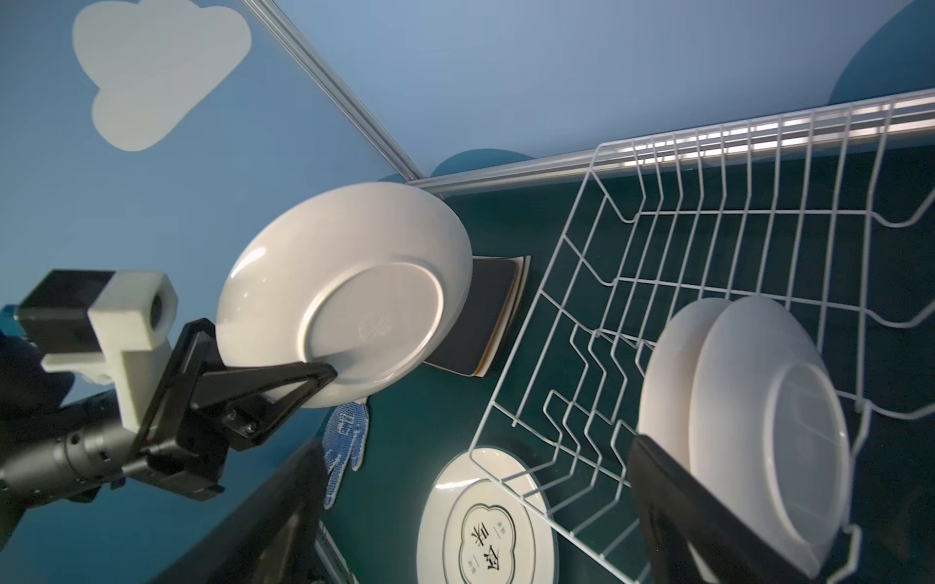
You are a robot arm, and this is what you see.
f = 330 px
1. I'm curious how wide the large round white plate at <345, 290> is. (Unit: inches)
Approx. 6.2in.
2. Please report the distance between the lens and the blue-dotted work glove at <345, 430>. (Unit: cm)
Approx. 65.8cm.
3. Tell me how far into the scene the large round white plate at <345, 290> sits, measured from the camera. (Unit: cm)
Approx. 22.4cm.
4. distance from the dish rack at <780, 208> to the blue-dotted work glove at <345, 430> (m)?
Approx. 0.779m.
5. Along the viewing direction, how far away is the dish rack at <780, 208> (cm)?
Approx. 39.9cm.
